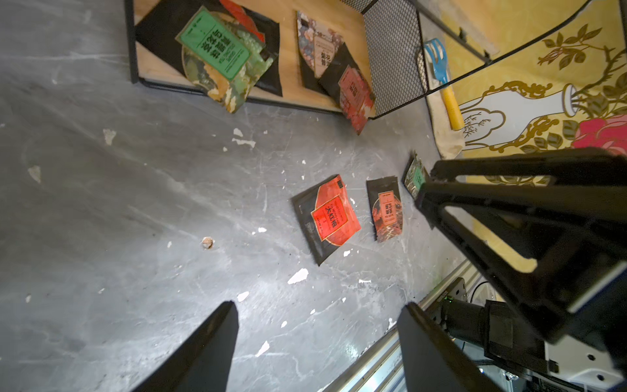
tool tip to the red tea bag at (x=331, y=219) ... 185 mm
